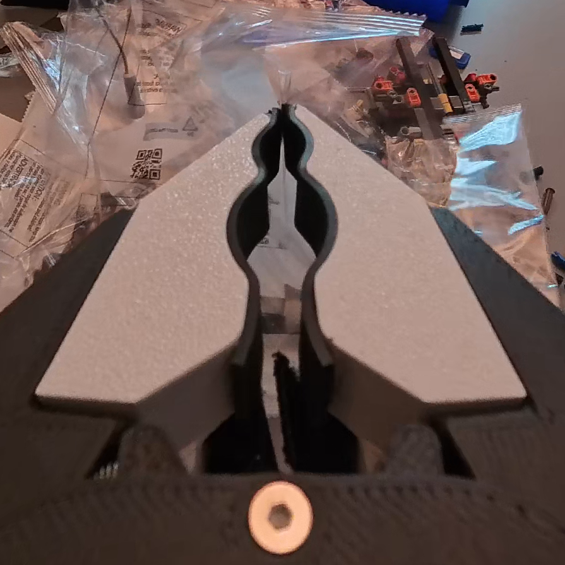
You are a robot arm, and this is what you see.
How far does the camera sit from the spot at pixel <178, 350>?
around 0.073 m

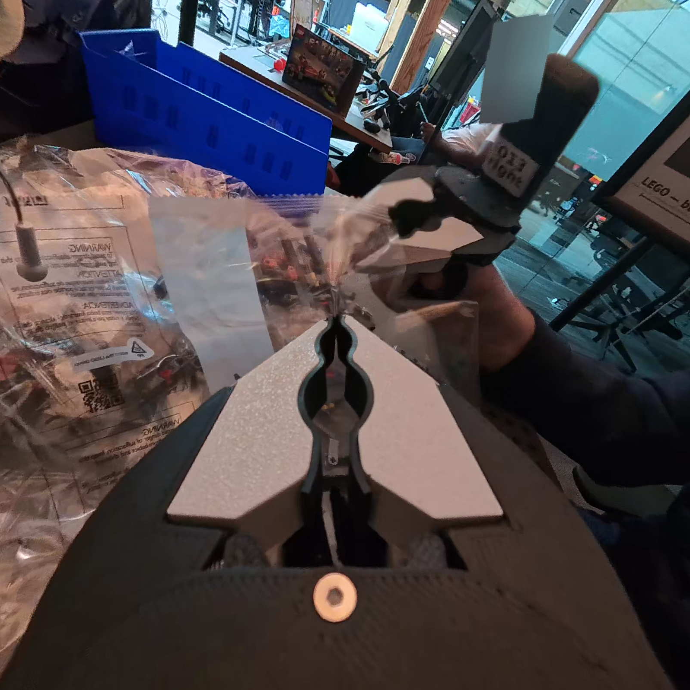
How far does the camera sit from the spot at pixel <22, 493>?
around 0.165 m

